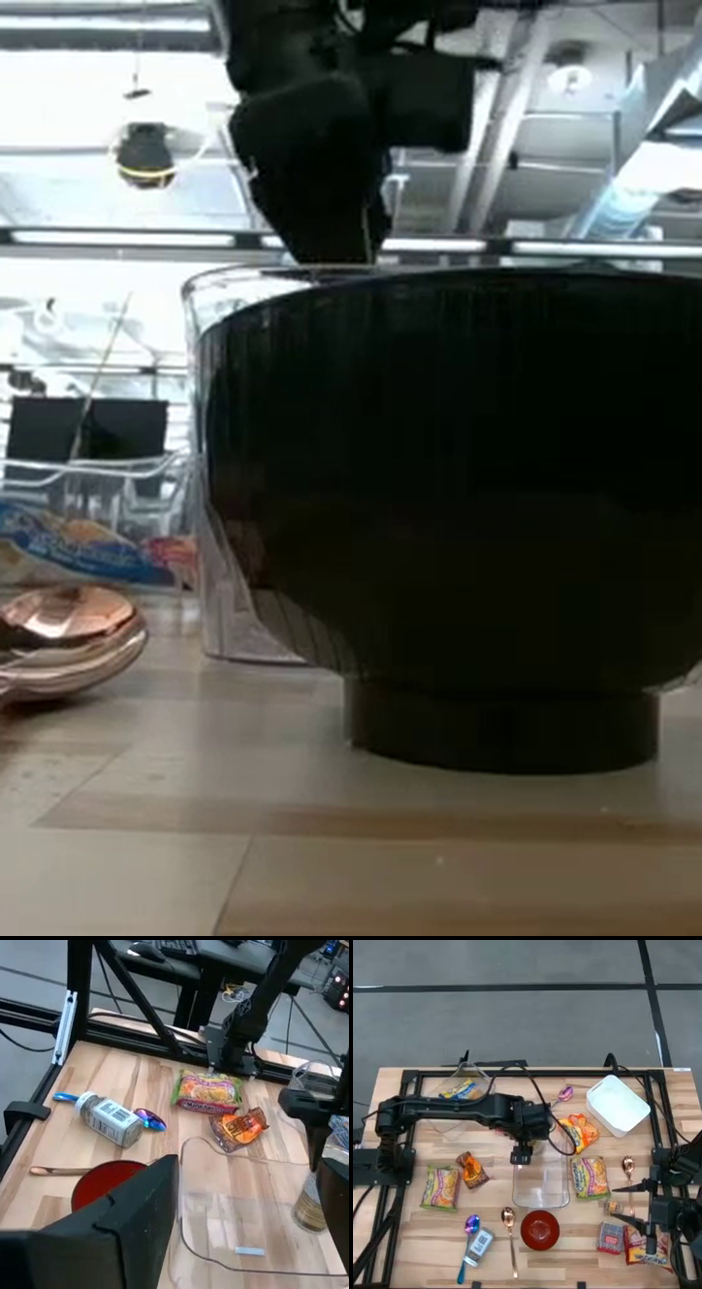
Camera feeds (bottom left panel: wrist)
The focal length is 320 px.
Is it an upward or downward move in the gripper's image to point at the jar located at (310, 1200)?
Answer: down
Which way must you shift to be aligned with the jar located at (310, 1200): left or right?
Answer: right
